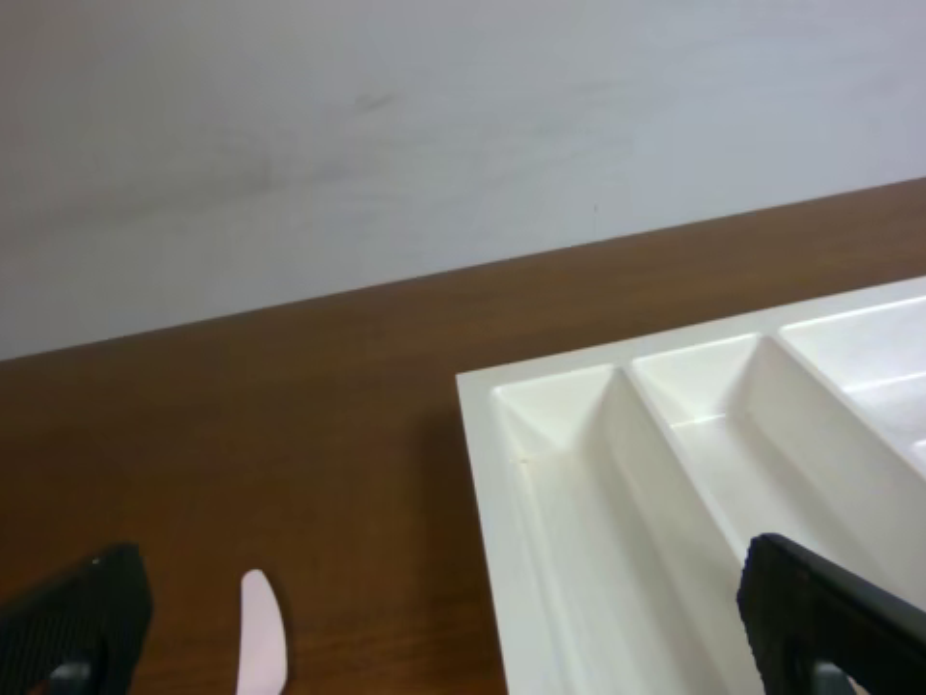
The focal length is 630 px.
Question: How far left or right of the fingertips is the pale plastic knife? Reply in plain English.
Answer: Around 0.085 m to the left.

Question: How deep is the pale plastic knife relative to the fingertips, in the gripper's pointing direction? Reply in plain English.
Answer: Still 0.120 m.

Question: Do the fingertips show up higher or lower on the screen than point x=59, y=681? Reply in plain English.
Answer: In the shot, the fingertips appear higher than point x=59, y=681.

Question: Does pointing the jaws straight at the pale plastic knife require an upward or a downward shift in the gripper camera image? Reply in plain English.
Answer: Move the hand down.

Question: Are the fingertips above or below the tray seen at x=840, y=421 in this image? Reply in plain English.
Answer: The fingertips appear below the tray seen at x=840, y=421 in the image.

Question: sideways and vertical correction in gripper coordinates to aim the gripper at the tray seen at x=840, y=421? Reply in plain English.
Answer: You'd move 0.178 m to the right and 0.082 m down.

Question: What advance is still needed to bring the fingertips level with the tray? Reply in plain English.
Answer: Roughly 0.170 m ahead of the tips.

